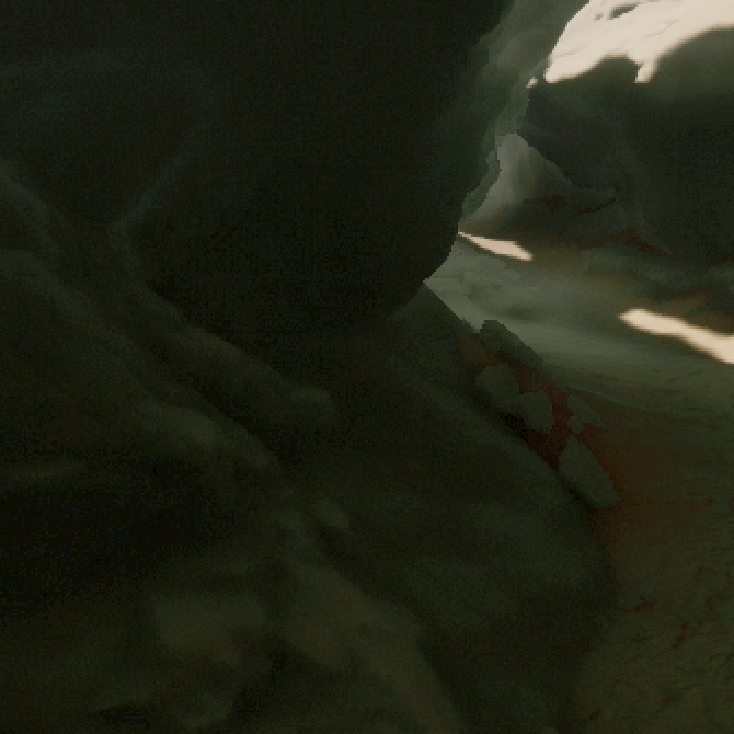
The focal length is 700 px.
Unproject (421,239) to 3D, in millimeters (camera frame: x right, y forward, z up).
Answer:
(978, 13611, 2507)

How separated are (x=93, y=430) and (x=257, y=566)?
2.93 m

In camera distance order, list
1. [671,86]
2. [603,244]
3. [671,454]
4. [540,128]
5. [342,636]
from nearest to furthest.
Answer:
[342,636], [671,454], [671,86], [603,244], [540,128]

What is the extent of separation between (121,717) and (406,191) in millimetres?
9703

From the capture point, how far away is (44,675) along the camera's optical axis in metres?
7.51

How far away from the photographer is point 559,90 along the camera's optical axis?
112ft

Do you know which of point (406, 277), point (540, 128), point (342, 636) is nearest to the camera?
point (342, 636)

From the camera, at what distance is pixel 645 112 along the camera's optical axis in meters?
29.5

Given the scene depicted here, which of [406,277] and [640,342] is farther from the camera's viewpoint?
[640,342]

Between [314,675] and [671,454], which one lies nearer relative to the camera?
[314,675]

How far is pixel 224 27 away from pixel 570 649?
1192 cm

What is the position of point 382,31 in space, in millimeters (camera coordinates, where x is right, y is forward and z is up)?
(257, 12555, 6243)

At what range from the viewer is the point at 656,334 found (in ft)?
85.8

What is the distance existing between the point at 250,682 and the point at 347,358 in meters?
6.49

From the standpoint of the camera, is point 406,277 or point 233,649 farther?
point 406,277

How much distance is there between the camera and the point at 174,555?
30.2ft

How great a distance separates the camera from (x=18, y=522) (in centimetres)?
719

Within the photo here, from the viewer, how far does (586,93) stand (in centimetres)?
3312

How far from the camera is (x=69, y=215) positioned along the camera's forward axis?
10.3 metres

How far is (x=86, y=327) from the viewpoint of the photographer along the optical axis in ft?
29.1

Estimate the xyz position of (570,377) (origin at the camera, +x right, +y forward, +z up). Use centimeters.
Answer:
(473, 1797, -13)

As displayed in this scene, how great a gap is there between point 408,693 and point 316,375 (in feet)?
19.8

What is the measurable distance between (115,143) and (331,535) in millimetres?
6952
